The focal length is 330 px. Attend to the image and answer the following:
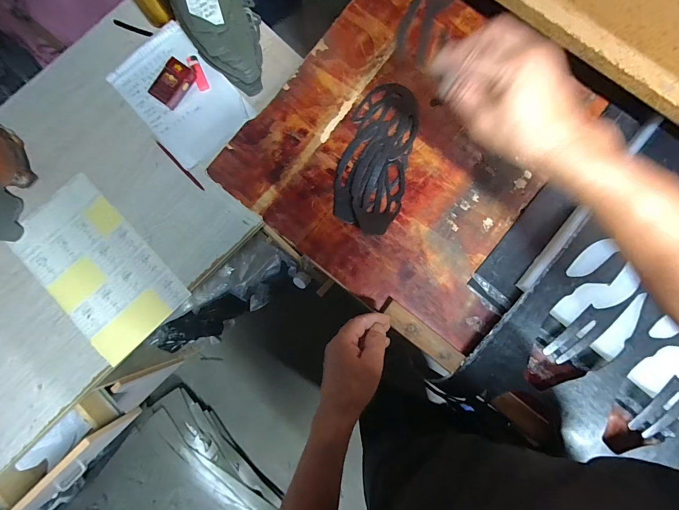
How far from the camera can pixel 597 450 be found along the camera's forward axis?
45.9 cm

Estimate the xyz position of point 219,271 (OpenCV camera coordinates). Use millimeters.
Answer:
(-361, 49, 1003)

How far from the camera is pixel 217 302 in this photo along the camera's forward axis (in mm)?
1089

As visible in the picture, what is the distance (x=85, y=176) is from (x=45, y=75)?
0.718 feet

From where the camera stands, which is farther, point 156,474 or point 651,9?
point 156,474

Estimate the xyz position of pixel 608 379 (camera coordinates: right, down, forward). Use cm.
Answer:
(38.0, 17.5, 47.2)

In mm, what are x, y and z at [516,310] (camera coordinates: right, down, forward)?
(255, 79, 483)

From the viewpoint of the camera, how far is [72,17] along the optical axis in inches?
50.87

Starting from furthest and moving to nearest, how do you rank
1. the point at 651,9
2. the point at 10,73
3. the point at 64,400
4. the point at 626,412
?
the point at 10,73, the point at 64,400, the point at 626,412, the point at 651,9

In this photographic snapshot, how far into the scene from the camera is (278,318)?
4.465 ft

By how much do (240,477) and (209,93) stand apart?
4.013 ft

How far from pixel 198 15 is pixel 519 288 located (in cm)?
67.5

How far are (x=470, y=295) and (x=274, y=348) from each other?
1009 millimetres

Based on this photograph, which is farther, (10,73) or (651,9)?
(10,73)

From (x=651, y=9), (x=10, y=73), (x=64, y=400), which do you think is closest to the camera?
(x=651, y=9)

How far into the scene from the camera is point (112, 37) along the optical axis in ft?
2.37

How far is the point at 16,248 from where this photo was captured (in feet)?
2.15

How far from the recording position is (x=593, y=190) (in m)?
0.28

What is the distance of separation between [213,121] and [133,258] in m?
0.32

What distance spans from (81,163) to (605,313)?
3.174ft

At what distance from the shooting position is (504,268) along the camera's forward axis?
1.724 ft

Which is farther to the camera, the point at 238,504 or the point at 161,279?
the point at 238,504

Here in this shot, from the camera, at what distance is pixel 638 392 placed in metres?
0.50
